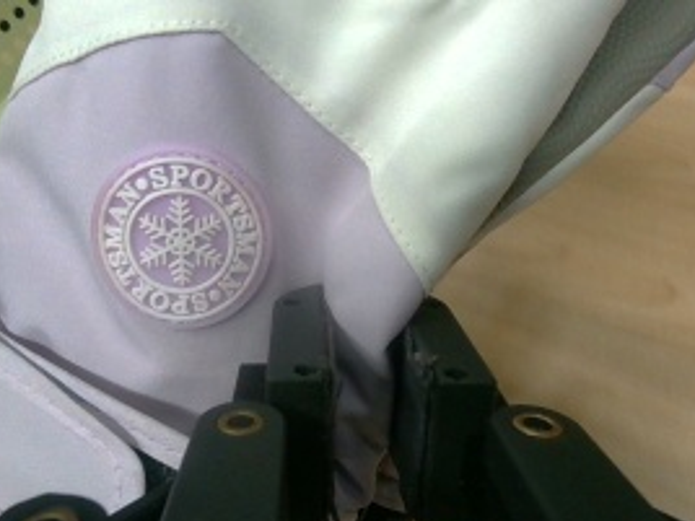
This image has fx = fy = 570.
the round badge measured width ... 3 cm
